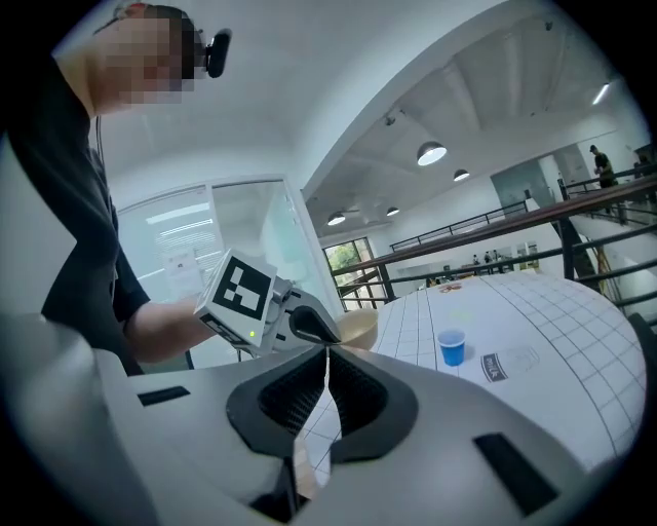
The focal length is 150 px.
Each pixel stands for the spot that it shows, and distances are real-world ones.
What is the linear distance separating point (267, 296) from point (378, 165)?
5.204m

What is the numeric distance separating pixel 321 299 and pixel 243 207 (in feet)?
5.106

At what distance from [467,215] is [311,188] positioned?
592.4 cm

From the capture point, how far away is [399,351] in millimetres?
422

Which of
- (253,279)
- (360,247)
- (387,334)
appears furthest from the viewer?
(360,247)

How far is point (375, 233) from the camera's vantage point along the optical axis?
706.0 cm

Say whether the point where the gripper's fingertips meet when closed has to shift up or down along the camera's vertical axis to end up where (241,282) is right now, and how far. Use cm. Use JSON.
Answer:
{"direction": "up", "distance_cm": 4.1}

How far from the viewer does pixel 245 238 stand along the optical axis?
1.958 meters

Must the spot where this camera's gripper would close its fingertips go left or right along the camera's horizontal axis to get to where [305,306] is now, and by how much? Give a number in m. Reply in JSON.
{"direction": "left", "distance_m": 0.027}

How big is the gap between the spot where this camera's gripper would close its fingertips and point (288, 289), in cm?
9.2

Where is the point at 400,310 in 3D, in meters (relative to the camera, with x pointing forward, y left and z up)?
(0.704, -0.350, -0.198)

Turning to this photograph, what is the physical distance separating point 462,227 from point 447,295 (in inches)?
247.65

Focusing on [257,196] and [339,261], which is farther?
[339,261]

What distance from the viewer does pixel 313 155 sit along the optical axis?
156.2 cm

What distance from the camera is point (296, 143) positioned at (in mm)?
1778

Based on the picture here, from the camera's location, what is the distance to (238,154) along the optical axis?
1.491 metres

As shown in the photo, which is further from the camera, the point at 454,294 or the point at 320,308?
the point at 454,294

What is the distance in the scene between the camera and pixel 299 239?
6.394 feet

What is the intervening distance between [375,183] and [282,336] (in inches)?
232.87

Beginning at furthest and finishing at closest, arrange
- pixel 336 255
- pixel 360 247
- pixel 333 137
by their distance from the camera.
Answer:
pixel 360 247 → pixel 336 255 → pixel 333 137

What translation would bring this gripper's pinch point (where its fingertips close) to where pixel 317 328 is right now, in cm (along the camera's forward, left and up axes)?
(12.1, 1.0, -3.5)

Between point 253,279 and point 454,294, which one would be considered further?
point 454,294

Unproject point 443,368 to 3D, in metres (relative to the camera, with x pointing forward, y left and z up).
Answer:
(0.286, -0.277, -0.237)

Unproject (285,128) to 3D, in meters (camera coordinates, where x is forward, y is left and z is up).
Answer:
(1.848, 0.661, 2.168)

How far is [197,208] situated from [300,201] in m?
1.177

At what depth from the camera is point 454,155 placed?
12.109ft

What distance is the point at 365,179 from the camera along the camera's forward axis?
15.029ft
